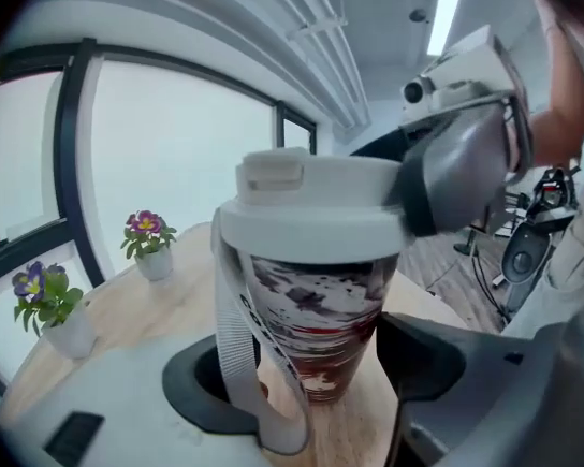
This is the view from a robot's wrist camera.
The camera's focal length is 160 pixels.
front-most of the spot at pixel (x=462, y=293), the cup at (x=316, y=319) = The cup at (x=316, y=319).
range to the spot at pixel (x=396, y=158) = 0.112 m.
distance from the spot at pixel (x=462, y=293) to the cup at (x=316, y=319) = 2.201 m.
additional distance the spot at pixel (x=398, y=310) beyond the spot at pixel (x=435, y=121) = 0.125 m.
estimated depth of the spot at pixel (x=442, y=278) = 1.428 m.
